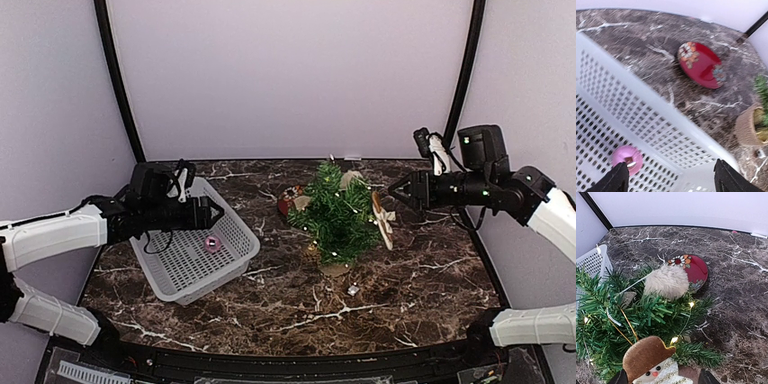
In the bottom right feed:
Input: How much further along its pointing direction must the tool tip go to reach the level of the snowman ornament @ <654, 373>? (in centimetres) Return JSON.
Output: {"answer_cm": 3.5}
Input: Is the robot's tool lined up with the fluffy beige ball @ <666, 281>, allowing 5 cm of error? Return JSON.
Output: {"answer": true}
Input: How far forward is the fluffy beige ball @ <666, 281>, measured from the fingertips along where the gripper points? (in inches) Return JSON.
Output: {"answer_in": 4.2}
